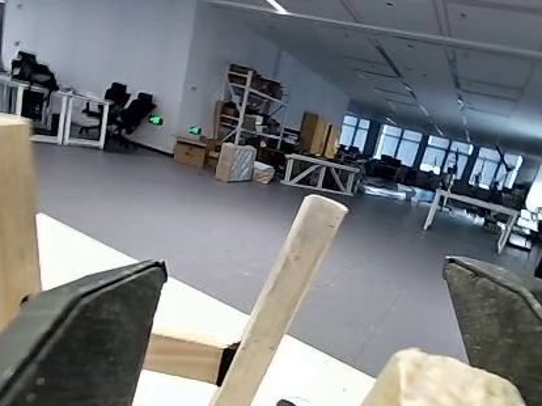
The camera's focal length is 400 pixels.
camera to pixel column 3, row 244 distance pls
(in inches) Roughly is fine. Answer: 5
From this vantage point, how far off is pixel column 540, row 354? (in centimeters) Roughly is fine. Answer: 6
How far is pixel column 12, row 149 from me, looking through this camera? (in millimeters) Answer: 128
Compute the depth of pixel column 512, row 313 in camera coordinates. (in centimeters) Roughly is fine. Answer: 7
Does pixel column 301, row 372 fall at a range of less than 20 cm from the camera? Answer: Nope
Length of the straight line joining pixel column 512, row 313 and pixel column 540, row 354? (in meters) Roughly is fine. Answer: 0.01
